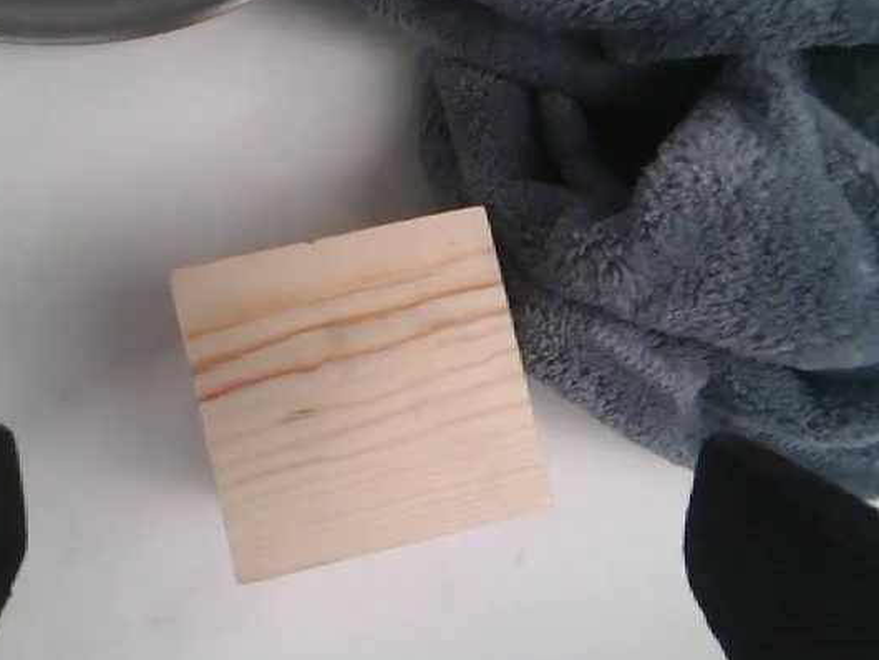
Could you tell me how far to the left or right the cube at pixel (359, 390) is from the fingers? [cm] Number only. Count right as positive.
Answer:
+0.2
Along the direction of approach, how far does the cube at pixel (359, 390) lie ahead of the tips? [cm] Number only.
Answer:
7.2
